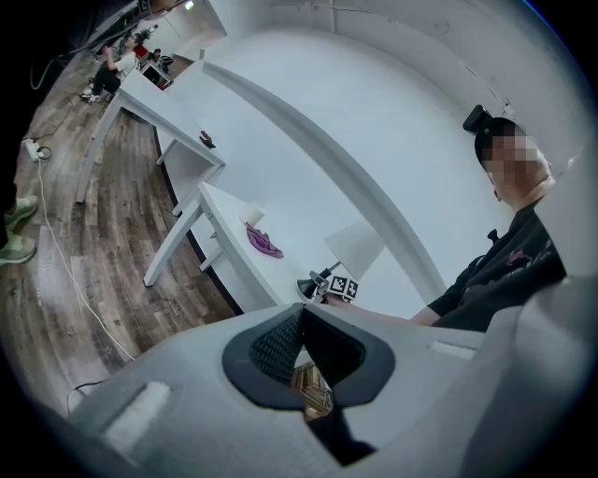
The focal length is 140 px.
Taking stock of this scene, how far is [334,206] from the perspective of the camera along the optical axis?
3.196ft

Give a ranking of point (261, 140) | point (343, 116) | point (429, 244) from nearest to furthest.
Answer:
1. point (429, 244)
2. point (343, 116)
3. point (261, 140)

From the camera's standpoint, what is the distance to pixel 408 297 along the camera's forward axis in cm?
88.0

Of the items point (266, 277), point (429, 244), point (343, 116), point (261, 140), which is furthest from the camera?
point (261, 140)

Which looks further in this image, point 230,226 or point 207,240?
point 207,240

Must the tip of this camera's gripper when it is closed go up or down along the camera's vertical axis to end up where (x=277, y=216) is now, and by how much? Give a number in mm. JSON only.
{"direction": "up", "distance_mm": 196}

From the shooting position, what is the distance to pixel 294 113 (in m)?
0.952

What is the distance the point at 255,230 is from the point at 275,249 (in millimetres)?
129

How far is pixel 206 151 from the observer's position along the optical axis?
0.881m

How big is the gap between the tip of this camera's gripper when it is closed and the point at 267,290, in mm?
359

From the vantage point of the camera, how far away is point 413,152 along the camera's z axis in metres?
0.789

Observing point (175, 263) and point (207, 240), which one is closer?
point (175, 263)

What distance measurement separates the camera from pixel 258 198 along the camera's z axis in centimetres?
105.5

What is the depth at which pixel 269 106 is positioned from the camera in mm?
1091

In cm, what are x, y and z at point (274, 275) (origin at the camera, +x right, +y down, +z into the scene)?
(-9.9, 14.6, 49.4)

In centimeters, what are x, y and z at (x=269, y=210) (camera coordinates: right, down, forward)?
(-24.1, -18.7, 103.8)

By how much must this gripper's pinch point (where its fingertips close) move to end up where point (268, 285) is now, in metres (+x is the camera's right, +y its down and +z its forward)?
(-0.112, 0.104, 0.316)

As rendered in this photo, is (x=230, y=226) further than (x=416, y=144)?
No

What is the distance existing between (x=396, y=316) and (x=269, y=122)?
6.455 ft

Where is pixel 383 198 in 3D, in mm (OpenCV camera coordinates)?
(540, -245, 846)

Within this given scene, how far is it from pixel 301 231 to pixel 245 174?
2.229 feet

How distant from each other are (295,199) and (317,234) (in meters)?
0.303

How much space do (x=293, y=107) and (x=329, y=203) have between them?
2.729ft

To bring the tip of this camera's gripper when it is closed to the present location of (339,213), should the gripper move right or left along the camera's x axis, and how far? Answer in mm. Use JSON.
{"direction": "right", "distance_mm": 257}

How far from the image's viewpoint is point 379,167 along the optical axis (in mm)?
816

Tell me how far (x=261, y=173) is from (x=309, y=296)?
97.4cm

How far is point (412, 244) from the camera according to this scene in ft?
2.784
